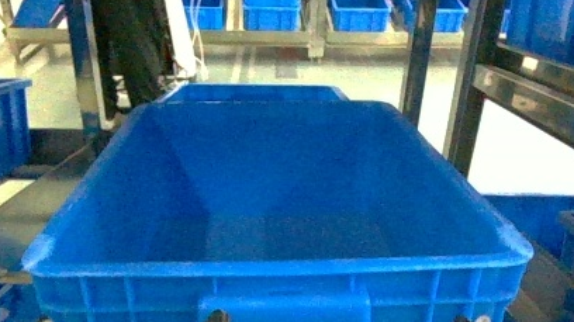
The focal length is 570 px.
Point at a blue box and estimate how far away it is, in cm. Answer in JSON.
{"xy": [287, 215], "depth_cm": 77.7}
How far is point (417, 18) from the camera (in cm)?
105.4
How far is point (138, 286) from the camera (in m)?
0.342
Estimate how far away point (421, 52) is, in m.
1.078
